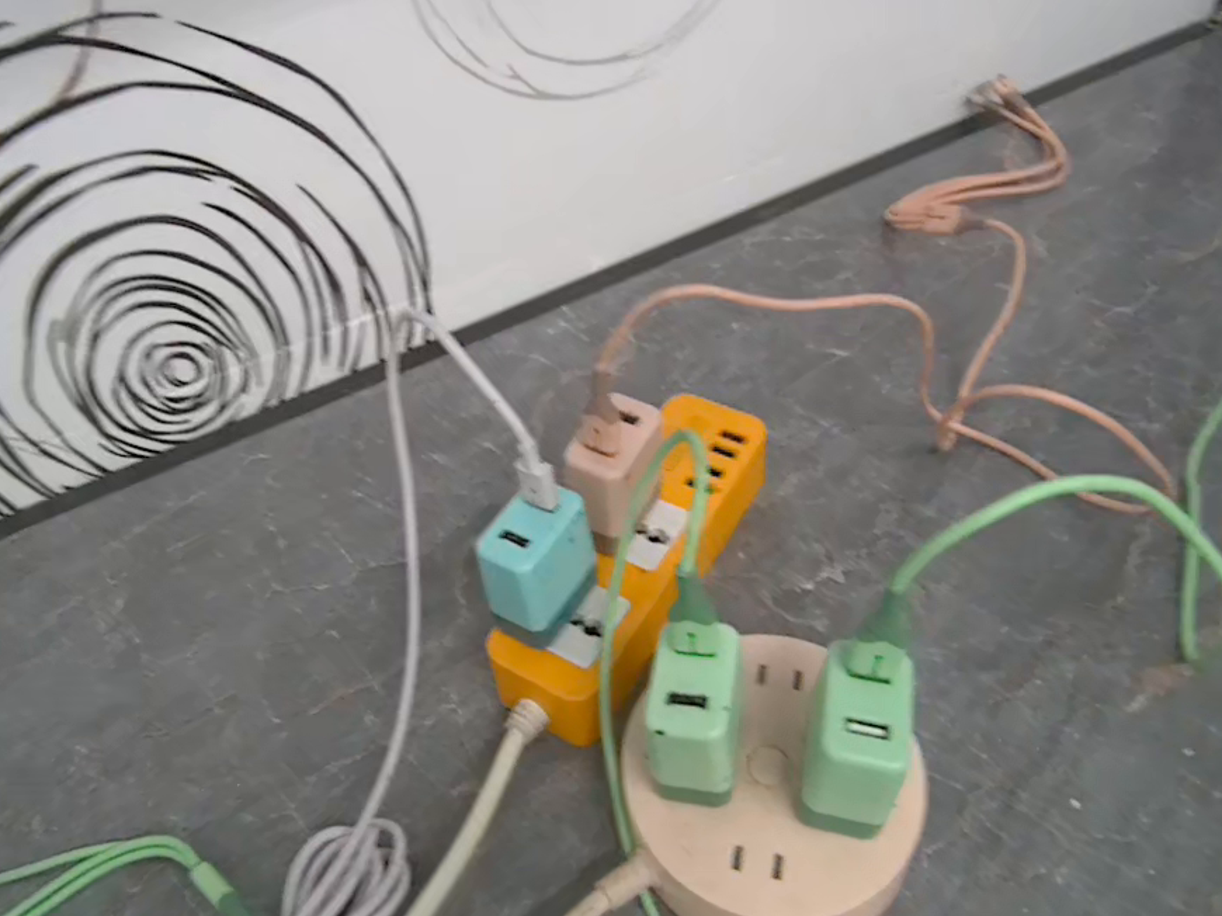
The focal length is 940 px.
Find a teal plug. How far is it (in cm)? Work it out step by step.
Position in the image: (691, 707)
Edges: (691, 620), (691, 802)
Apparent span = 802 - 620 = 182 px
True span ≈ 5.6 cm
Depth = focal length · true span / apparent span = 940 · 5.6 / 182 = 28.9 cm
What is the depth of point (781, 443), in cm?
45.2
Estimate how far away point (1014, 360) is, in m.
0.467
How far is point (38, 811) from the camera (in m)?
0.380
